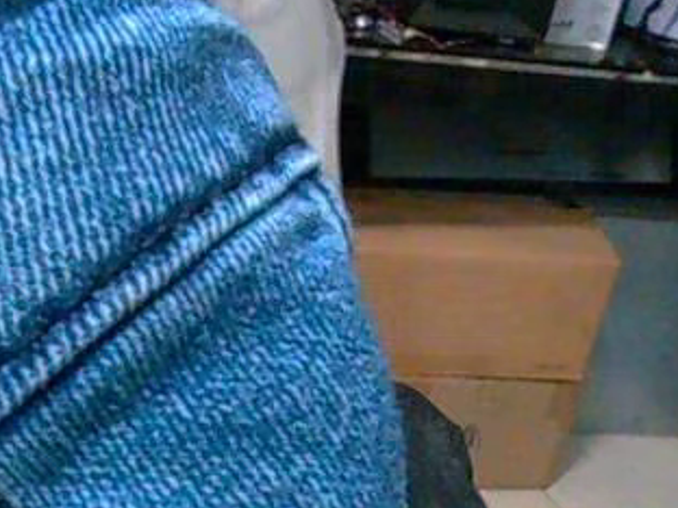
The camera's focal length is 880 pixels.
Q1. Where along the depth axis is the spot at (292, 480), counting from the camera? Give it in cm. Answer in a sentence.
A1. The depth is 5.9 centimetres.

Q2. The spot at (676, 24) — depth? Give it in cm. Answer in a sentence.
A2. The spot at (676, 24) sits about 121.9 centimetres away.

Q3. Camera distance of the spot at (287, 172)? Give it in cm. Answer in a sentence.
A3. Its depth is about 7.3 centimetres.

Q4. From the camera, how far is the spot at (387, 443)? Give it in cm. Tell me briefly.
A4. Maybe 6.6 centimetres.

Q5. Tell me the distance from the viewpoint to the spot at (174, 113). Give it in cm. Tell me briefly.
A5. Estimated at 6.8 centimetres.

